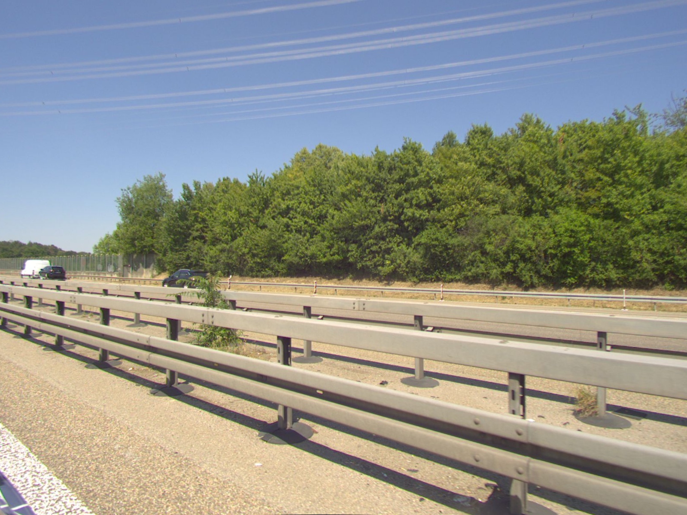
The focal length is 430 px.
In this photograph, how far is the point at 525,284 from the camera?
3037 centimetres

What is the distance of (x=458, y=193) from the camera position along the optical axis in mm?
34664

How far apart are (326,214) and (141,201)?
1244 inches

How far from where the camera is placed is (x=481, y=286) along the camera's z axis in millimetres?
32381

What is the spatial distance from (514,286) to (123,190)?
1968 inches

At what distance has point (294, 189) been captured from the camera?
148ft

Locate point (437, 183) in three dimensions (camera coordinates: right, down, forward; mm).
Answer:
(8151, -6226, 37614)

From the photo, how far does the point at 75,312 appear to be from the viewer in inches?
509

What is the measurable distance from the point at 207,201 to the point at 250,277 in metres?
12.2

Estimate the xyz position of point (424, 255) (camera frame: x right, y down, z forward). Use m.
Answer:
(6.48, -0.14, 34.64)

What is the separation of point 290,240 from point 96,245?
44.3 meters

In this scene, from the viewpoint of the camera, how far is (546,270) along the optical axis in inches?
1200

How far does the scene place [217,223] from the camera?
47.0 metres

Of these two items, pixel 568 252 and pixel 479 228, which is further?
pixel 479 228

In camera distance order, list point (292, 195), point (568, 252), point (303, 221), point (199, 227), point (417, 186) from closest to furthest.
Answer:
1. point (568, 252)
2. point (417, 186)
3. point (303, 221)
4. point (292, 195)
5. point (199, 227)

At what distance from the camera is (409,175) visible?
1432 inches

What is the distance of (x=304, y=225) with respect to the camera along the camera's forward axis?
4385cm

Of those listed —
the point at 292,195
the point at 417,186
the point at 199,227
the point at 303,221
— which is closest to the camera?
the point at 417,186

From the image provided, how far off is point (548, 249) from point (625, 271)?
4.59m

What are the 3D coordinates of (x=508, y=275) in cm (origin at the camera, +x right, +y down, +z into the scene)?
(1201, 130, 3191)

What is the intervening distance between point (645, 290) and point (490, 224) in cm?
1037

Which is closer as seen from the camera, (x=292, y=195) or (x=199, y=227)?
(x=292, y=195)

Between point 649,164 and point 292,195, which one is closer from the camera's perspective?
point 649,164
